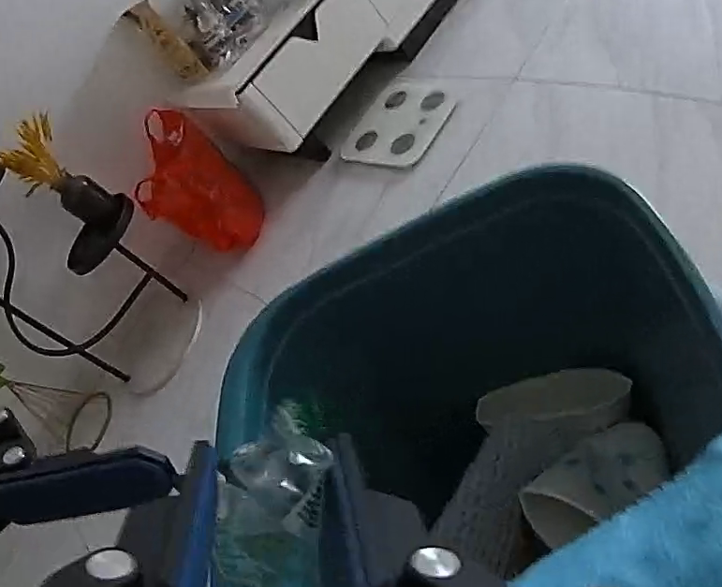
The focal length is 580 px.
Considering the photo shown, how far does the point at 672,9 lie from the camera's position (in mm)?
1187

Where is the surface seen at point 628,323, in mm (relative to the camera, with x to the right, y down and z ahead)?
(127, 13, 251)

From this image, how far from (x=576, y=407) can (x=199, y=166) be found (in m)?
1.34

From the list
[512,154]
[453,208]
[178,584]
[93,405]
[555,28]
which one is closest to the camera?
[178,584]

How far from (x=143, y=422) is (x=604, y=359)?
1.33 metres

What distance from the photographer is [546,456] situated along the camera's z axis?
0.30 meters

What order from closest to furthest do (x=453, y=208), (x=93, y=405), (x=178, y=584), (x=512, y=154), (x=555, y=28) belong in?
(x=178, y=584) → (x=453, y=208) → (x=512, y=154) → (x=555, y=28) → (x=93, y=405)

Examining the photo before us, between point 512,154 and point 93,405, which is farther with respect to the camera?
point 93,405

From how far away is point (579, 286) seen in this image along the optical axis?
10.23 inches

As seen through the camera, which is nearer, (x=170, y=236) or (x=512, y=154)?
(x=512, y=154)

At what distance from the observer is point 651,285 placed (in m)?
0.21

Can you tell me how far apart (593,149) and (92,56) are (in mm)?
1297

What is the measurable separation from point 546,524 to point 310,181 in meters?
1.39

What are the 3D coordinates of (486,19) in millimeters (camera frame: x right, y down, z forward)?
(401, -817, 1565)

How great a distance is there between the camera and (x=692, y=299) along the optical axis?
176mm

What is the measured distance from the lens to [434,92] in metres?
1.49

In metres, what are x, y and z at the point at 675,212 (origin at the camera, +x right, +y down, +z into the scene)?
(0.570, -0.146, 0.917)

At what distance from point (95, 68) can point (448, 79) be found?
3.208 ft

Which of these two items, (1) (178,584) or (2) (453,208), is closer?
(1) (178,584)

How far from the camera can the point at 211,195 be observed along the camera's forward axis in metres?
1.47

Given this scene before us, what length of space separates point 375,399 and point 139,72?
1.49 m

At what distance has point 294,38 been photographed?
4.652 feet

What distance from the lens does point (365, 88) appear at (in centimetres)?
168.4
